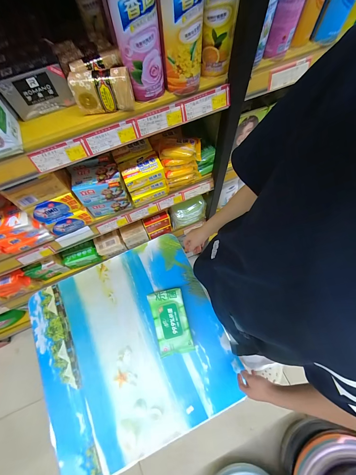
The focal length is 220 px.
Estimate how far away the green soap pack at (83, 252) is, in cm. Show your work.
Endpoints: (62, 263), (96, 250)
Actual size ≈ 13.9 cm
Apparent size = √((96 − 62)² + (263 − 250)²) = 36 px
Depth = focal length × actual size / apparent size = 220 × 13.9 / 36 = 84.9 cm
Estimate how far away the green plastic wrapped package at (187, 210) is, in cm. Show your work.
Endpoints: (170, 219), (206, 205)
Actual size ≈ 14.9 cm
Apparent size = √((206 − 170)² + (219 − 205)²) = 39 px
Depth = focal length × actual size / apparent size = 220 × 14.9 / 39 = 84.1 cm
